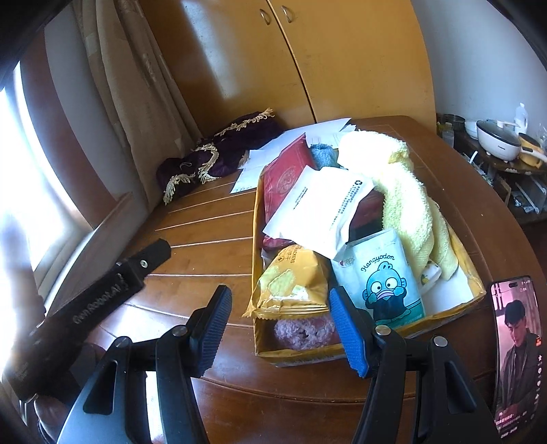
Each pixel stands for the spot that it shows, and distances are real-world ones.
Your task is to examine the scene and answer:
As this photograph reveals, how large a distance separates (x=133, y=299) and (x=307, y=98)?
0.688 m

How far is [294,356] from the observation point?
11.8cm

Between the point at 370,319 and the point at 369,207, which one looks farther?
the point at 369,207

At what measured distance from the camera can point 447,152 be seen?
0.973ft

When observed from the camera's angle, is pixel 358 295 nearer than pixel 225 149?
Yes

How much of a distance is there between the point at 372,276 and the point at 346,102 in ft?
2.004

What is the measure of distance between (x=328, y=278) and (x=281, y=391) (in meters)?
0.104

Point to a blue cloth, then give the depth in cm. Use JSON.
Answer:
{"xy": [323, 153], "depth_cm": 23.7}

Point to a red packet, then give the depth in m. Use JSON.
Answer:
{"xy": [285, 174], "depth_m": 0.241}

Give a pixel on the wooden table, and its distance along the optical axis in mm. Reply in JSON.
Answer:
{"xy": [212, 225], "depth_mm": 352}

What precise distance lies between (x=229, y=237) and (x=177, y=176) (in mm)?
310

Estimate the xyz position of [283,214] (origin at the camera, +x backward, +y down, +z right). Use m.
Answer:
(-0.177, -0.017, 0.004)

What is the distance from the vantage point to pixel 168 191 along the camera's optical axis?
0.505m

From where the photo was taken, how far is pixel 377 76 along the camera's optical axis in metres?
0.447

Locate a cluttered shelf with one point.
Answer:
[504, 164]

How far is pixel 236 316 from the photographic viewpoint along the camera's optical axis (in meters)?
0.208

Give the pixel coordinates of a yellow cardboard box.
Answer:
(475,297)

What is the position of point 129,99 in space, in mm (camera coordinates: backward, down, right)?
(-364, -358, -397)

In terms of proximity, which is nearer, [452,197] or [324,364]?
[324,364]

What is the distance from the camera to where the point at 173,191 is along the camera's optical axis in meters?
0.495

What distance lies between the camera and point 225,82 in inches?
21.36

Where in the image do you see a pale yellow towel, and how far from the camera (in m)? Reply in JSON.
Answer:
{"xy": [400, 191], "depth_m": 0.150}

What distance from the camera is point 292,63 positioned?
476mm
